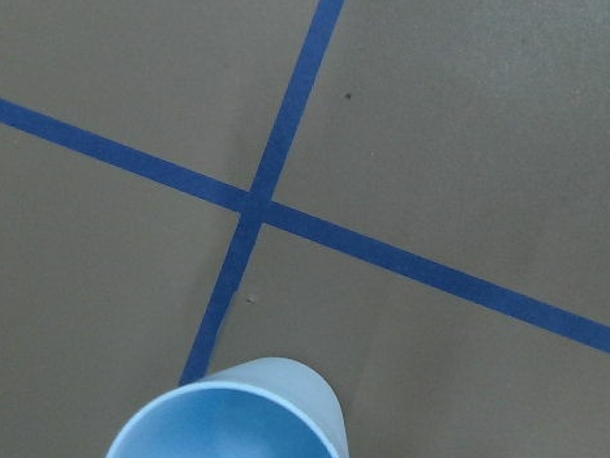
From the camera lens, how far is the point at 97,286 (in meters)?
0.268

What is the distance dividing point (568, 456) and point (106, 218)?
0.716 feet

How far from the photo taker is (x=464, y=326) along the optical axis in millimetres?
245

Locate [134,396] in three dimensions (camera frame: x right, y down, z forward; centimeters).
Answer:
(-7.4, 7.3, 26.7)

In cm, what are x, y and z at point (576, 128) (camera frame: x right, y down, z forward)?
(10.9, -4.0, 23.6)

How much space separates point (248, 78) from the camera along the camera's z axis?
0.256 meters

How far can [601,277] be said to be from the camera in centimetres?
23.6

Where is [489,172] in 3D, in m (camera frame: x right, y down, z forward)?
(0.075, -0.023, 0.242)

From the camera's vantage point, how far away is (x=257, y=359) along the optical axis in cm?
25.6

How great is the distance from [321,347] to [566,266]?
10.6 cm

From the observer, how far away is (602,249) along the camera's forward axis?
236 millimetres

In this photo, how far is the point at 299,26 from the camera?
0.827 ft

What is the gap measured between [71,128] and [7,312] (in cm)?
8.7

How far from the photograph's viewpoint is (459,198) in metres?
0.244

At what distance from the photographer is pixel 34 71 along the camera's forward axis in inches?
10.63

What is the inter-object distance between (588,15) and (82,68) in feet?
0.697

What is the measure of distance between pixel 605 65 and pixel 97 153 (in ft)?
0.705

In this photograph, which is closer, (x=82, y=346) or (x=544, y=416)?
(x=544, y=416)

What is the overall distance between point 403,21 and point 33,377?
0.223m

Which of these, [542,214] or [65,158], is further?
[65,158]

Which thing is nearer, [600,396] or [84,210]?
[600,396]
